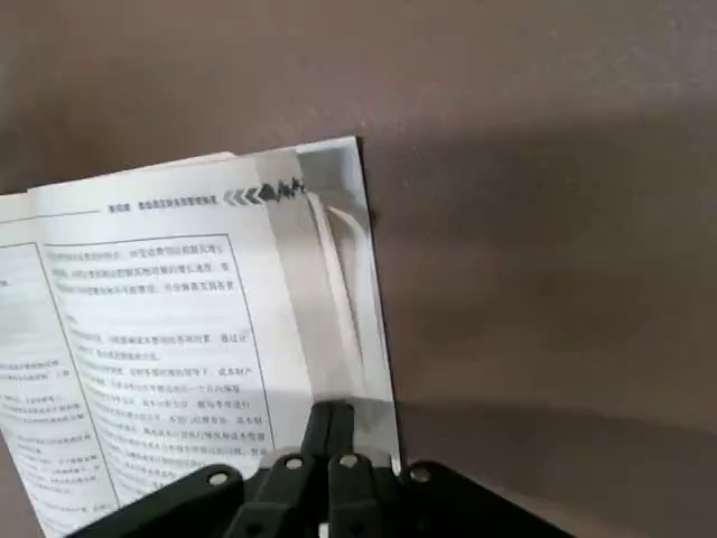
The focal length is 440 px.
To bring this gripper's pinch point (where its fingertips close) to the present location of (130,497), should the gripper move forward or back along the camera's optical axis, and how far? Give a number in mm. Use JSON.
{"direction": "forward", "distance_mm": 50}

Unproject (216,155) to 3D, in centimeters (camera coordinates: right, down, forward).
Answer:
(-5.4, -4.3, 16.2)

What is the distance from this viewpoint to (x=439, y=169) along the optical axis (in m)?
0.12

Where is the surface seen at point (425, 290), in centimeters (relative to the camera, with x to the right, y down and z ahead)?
(2.0, 0.6, 13.3)

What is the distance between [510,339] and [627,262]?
3.6 cm

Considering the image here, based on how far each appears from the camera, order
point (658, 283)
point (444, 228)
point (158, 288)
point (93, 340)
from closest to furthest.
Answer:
point (658, 283)
point (444, 228)
point (158, 288)
point (93, 340)

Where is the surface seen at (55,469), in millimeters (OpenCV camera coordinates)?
(-174, 113, 245)

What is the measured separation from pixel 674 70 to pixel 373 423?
0.419 feet

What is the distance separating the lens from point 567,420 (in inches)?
4.79

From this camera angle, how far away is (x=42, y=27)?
0.641 feet

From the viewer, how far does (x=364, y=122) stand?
5.05 inches

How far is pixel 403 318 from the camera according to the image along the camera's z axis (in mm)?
140

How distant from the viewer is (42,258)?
0.20 m

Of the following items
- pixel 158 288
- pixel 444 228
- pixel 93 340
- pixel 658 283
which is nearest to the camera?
pixel 658 283

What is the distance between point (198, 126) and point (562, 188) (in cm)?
12.9

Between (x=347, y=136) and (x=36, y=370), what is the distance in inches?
8.36

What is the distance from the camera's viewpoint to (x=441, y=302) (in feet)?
0.43

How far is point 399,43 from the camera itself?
4.60 inches

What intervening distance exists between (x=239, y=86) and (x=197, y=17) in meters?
0.03

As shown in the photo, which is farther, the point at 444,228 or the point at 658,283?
the point at 444,228

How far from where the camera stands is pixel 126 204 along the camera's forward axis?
15.1 cm

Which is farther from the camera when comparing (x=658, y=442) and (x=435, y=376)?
(x=435, y=376)

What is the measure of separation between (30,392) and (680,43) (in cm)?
30.5

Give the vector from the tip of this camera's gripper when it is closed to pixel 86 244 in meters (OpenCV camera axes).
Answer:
(-0.095, -0.064, 0.008)

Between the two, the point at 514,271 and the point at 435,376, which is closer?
the point at 514,271

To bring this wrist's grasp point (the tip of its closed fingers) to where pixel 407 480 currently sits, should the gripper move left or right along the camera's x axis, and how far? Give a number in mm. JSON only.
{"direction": "right", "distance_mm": 20}

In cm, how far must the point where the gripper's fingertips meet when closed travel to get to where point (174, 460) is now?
7.5
